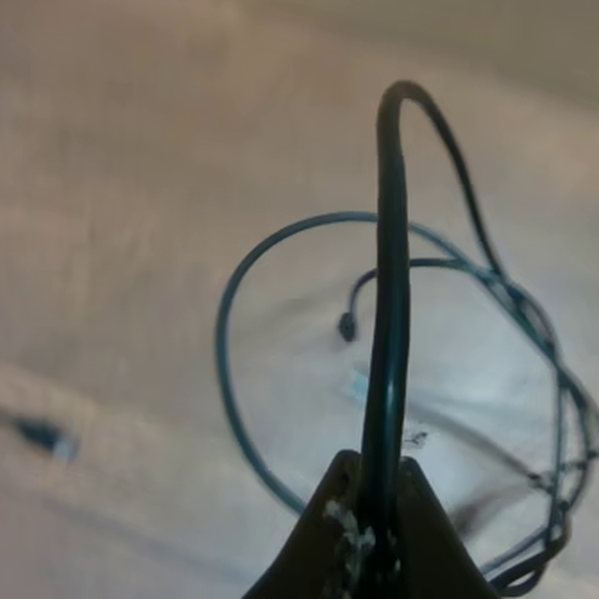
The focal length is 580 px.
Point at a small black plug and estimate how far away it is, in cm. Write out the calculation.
Position in the image: (43, 435)
Edges: (16, 421), (76, 453)
Apparent size = √((76 − 16)² + (453 − 421)²) = 68 px
Physical size ≈ 5.0 cm
Depth = focal length × physical size ÷ apparent size = 580 × 5.0 ÷ 68 = 42.6 cm
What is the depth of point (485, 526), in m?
0.410
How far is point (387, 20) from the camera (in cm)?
51.3
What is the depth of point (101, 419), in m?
0.417
